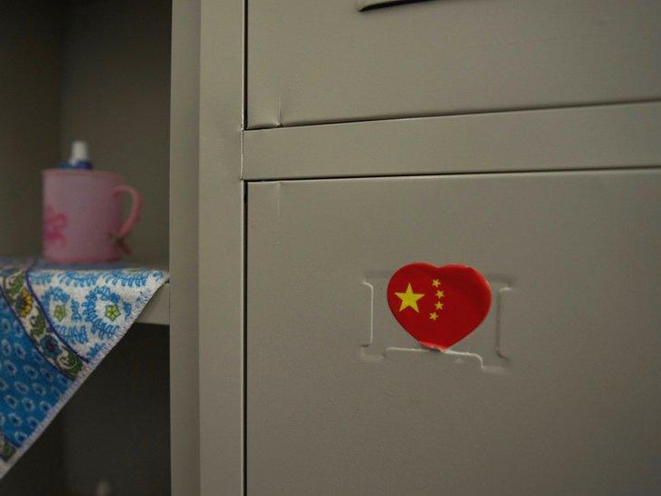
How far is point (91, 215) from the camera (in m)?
0.647
